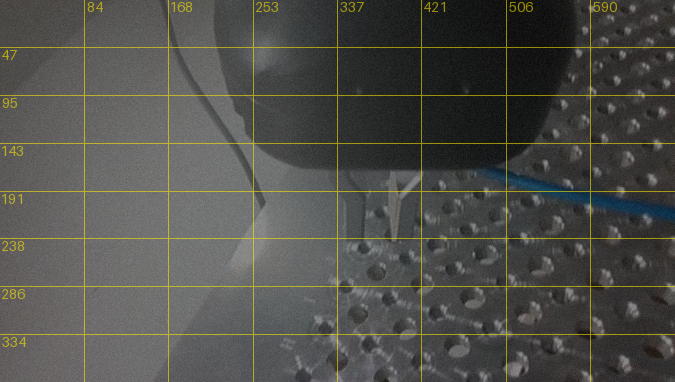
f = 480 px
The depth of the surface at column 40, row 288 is 1259 mm.
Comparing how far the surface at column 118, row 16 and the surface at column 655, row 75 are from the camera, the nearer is the surface at column 655, row 75.
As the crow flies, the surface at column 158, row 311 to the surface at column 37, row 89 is 1416 mm.
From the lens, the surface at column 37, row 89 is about 1992 mm away.
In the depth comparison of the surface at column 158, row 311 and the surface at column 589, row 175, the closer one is the surface at column 589, row 175.
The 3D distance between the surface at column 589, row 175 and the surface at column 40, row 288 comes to 1397 mm.
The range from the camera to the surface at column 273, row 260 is 223 mm.
